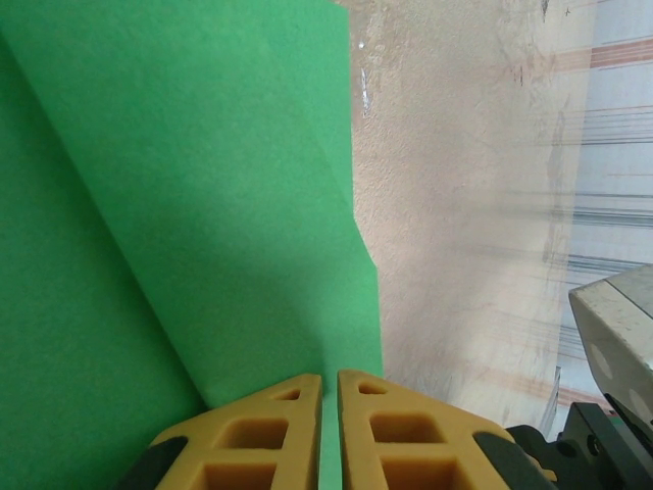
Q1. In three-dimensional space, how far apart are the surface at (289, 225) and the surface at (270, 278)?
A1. Somewhere around 1.1 centimetres.

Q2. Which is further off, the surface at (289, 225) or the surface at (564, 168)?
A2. It would be the surface at (564, 168).

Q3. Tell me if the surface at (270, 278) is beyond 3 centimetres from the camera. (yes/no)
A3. Yes

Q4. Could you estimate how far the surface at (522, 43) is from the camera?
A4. 23.5 centimetres from the camera.

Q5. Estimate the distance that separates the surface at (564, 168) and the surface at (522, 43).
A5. Looks like 25.8 centimetres.

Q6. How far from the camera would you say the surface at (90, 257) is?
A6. About 5.5 centimetres from the camera.

